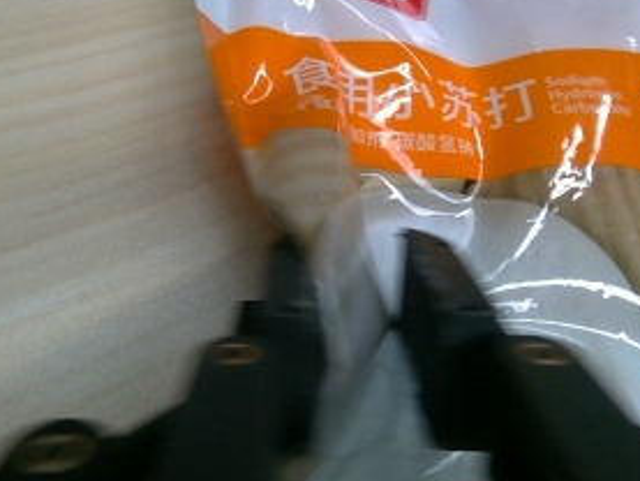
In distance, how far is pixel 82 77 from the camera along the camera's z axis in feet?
0.426

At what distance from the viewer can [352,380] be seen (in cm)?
9.3

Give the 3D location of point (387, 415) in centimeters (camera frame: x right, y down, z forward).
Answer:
(1.2, 3.2, 9.2)

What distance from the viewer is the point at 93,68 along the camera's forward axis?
132 mm

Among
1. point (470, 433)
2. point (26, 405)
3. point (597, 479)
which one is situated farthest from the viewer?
point (26, 405)

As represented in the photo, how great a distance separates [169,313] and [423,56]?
89mm

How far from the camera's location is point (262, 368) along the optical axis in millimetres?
65

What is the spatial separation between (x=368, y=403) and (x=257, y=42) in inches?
3.17

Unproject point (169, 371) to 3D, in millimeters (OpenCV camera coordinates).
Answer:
(-32, 28, 106)

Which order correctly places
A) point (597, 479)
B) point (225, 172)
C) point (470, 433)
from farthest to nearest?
1. point (225, 172)
2. point (470, 433)
3. point (597, 479)

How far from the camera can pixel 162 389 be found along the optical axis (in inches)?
4.11

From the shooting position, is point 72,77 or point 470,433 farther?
point 72,77

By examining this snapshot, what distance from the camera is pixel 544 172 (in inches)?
4.33

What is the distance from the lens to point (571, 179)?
108 millimetres

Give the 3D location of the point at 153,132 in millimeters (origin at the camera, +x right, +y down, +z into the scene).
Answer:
(-43, -27, 128)

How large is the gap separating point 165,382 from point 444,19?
120 millimetres

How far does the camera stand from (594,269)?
0.329 ft

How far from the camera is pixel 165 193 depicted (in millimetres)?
122

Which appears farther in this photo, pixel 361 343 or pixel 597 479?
pixel 361 343

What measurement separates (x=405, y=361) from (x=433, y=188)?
3.7 centimetres

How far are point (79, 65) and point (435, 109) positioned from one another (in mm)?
93

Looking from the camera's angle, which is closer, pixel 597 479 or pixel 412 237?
pixel 597 479

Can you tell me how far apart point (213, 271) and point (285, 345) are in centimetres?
4.9
